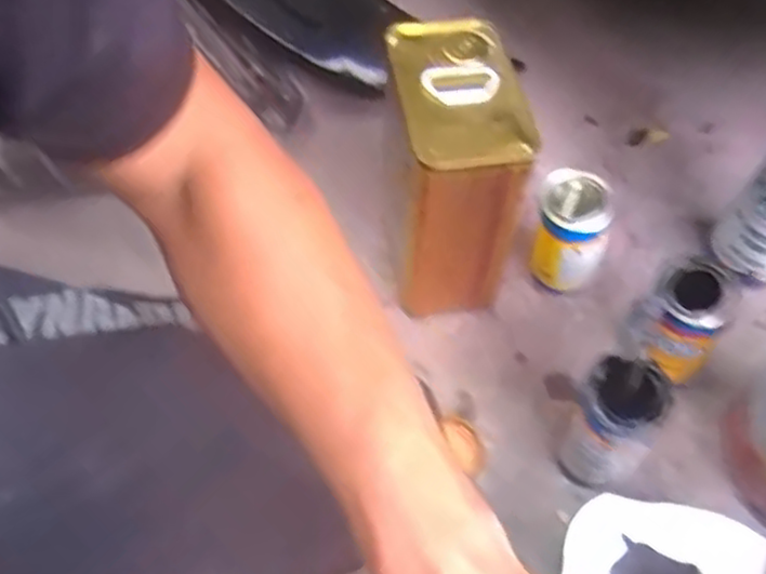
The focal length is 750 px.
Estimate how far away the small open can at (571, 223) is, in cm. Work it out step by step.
Edges: (581, 170), (563, 293)
True size ≈ 13.0 cm
Size in pixels = √((581 - 563)² + (293 - 170)²) = 124 px
Distance from the camera = focal length × true size / size in pixels = 750 × 13.0 / 124 = 78.6 cm
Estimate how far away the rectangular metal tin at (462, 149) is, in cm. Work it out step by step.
Edges: (458, 18), (473, 312)
True size ≈ 28.9 cm
Size in pixels = √((473 - 458)² + (312 - 18)²) = 294 px
Distance from the camera = focal length × true size / size in pixels = 750 × 28.9 / 294 = 73.7 cm
